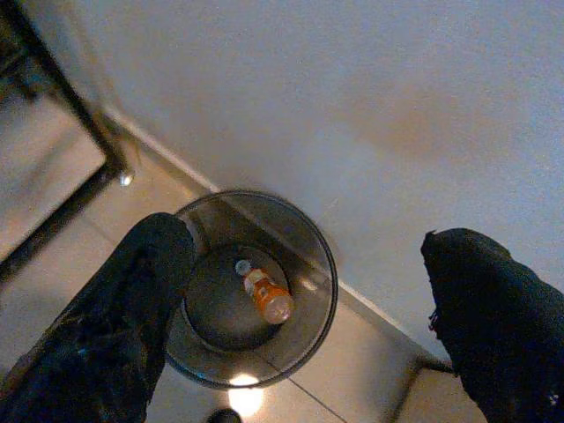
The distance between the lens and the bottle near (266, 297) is 0.58 m.
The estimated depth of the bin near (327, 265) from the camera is 0.48 m.
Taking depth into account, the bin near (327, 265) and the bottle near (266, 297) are 0.15 m apart.
